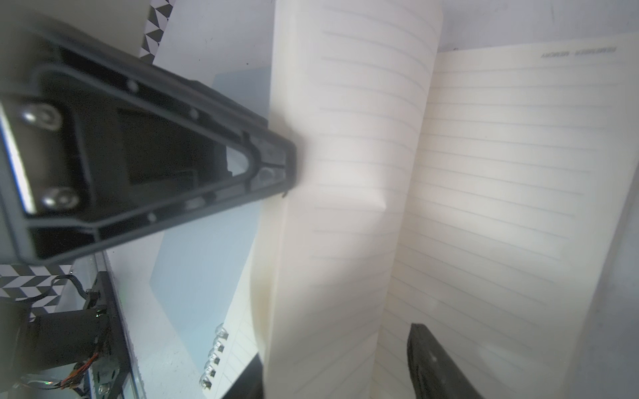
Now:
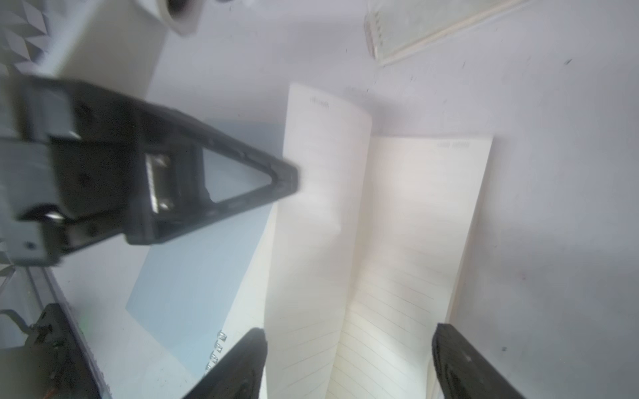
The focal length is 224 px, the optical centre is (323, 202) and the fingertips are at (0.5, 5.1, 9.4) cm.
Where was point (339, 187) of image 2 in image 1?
[381, 142]
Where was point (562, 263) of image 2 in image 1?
out of view
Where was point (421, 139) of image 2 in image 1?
[523, 48]
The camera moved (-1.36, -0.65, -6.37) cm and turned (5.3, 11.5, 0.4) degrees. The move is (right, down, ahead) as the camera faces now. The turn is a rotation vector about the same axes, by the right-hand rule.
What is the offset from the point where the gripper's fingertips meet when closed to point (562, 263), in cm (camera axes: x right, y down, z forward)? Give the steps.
Same point in image 1: out of view, so can't triangulate
Depth ≈ 13.5 cm
Right of the camera ≈ 14.4 cm
Down from the camera ≈ 3.4 cm
Offset = (right, down, depth) - fingertips = (14.4, 3.4, 13.5) - (0.5, 5.1, 9.4) = (13.9, -1.7, 4.1) cm
Would the fingertips close on that exact spot? no
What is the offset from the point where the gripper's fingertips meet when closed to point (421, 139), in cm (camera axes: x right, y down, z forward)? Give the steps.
Same point in image 1: (523, 48)
Lens distortion: small
Without the rotation = (523, 48) rotated by (-5.3, -11.5, -0.4) degrees = (445, 93)
Shift in y = 93 - 139 = -46 px
Pixels from centre = 93 - 202 = -109 px
Depth = (focal length × move down - pixels from centre × move ahead) / shift = (224 × (-0.65) - (-109) × (-6.37)) / (-46) = (-145.6 - 694.33) / (-46) = -839.93 / (-46) = 18.3 cm
Right of the camera ≈ 8.0 cm
Down from the camera ≈ -4.8 cm
Offset = (right, down, depth) - fingertips = (8.0, -4.8, 18.3) - (0.5, 5.1, 9.4) = (7.5, -9.9, 8.9) cm
Would the fingertips close on that exact spot? no
